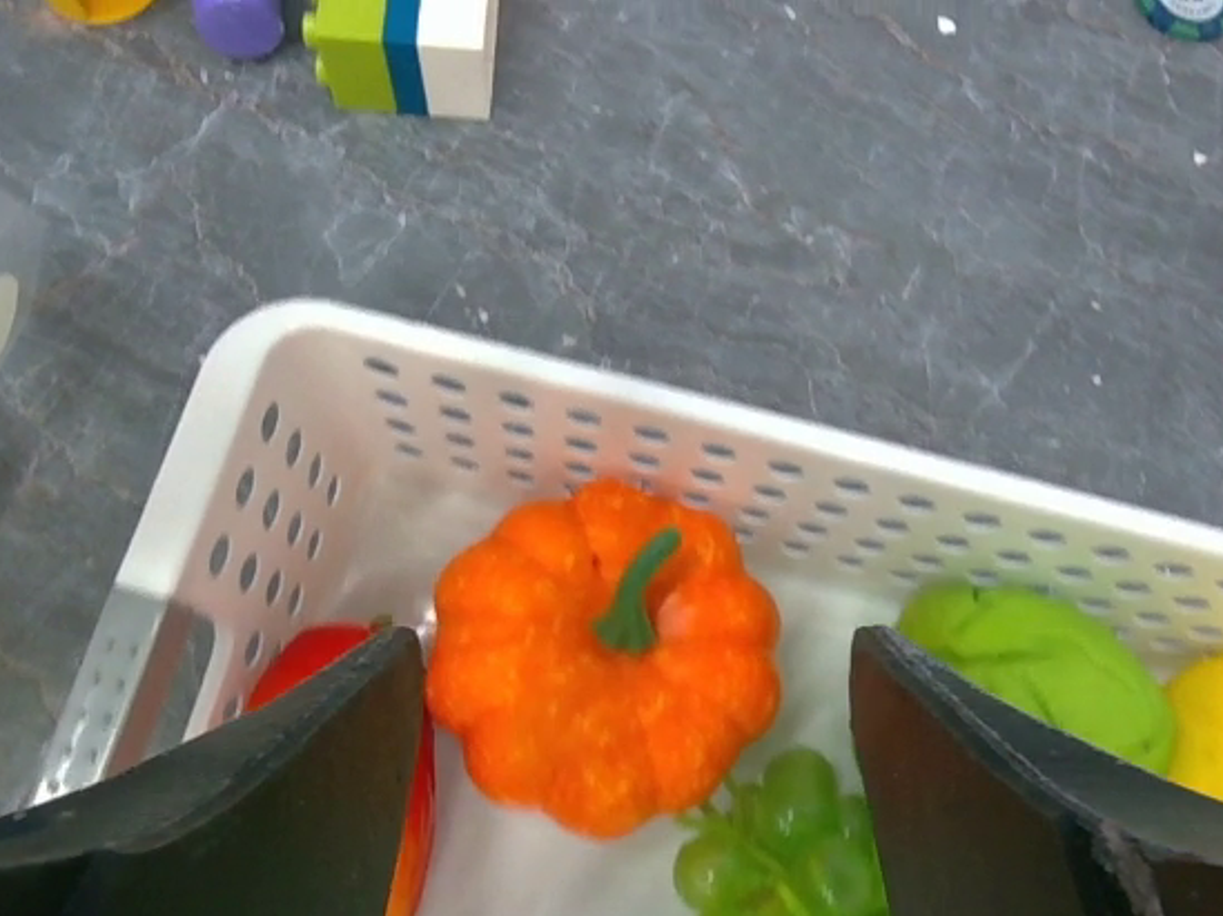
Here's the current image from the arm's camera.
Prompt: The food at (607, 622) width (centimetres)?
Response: 7.2 cm

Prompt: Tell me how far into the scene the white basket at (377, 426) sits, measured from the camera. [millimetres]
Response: 235 mm

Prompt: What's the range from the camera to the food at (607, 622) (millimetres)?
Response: 204 mm

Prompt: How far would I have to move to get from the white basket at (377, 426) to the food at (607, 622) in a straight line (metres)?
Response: 0.079 m

